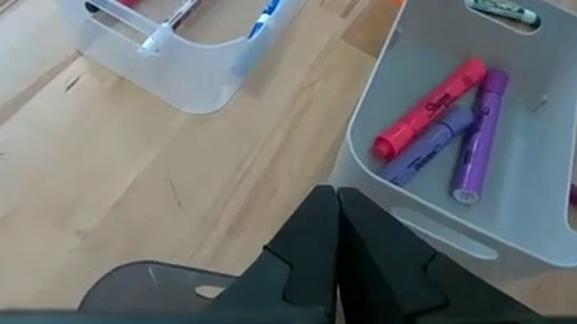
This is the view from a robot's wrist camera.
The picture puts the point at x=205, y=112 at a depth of 34 centimetres.
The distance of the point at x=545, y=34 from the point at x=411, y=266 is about 34 centimetres.
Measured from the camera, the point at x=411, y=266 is 7 centimetres away.
